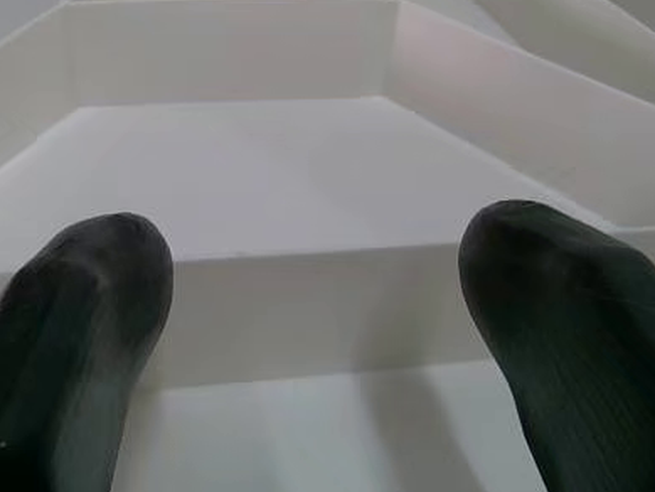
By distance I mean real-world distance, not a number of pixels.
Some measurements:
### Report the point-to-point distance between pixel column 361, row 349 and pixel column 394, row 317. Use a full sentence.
A straight line from pixel column 361, row 349 to pixel column 394, row 317 would be 0.4 in long.

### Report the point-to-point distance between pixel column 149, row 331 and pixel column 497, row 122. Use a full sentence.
A straight line from pixel column 149, row 331 to pixel column 497, row 122 would be 4.6 in long.

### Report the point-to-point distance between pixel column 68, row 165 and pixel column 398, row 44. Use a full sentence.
A straight line from pixel column 68, row 165 to pixel column 398, row 44 would be 3.7 in long.

